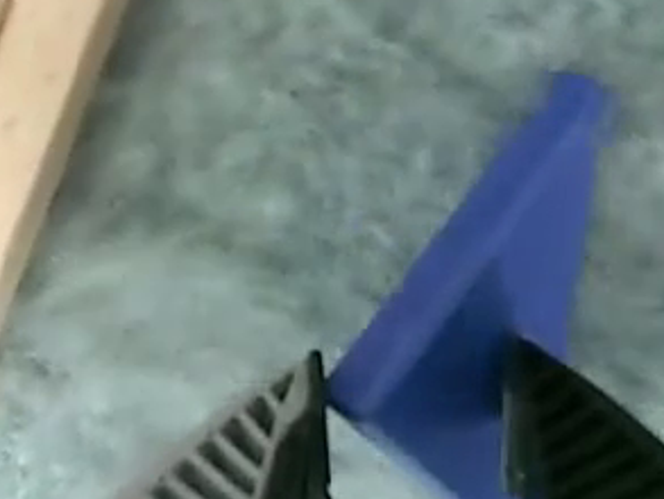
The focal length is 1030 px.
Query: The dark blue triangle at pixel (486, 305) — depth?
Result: About 11.8 centimetres.
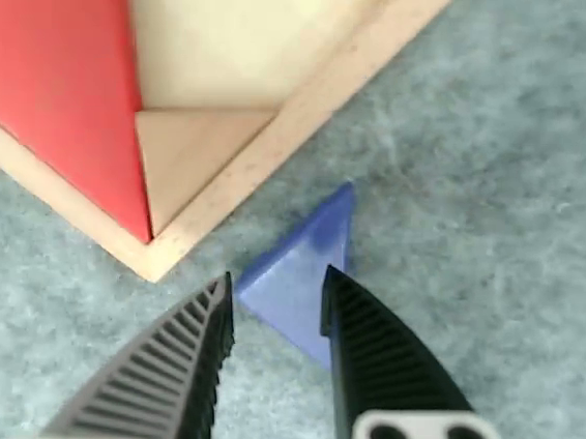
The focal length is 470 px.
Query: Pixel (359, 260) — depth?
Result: About 14.8 centimetres.
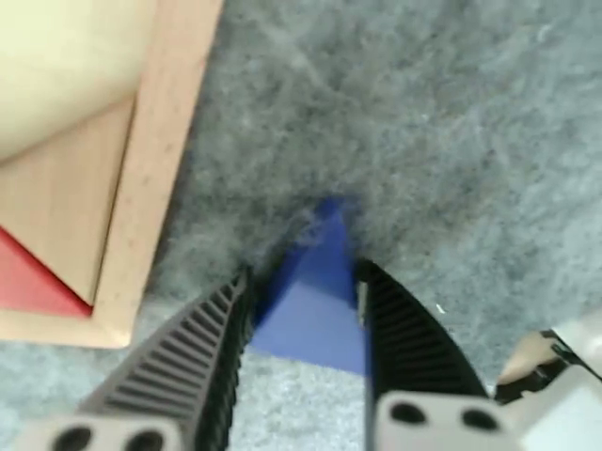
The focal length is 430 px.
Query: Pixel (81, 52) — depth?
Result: About 7.6 centimetres.
